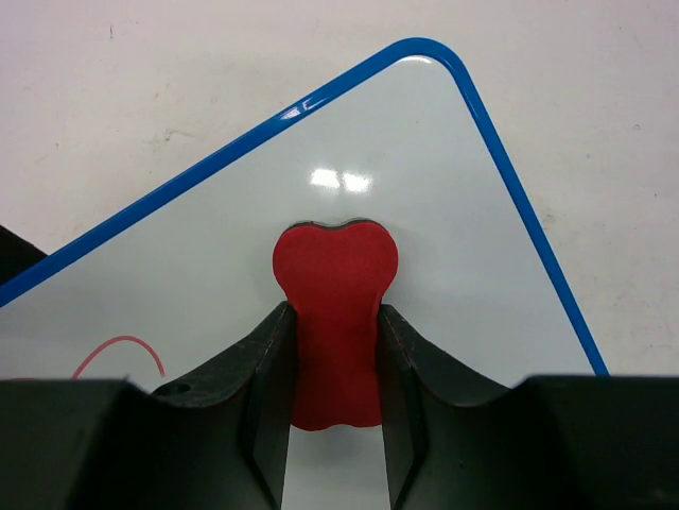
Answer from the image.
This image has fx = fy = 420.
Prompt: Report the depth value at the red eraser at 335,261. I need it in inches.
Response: 5.0 in

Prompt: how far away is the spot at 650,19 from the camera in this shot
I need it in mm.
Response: 292 mm

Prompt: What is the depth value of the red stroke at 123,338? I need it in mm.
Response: 136 mm

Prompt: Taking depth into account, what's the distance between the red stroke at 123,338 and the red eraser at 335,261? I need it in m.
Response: 0.075 m

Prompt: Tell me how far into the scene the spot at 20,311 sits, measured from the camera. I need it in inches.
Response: 5.1 in

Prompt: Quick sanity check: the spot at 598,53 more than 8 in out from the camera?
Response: yes

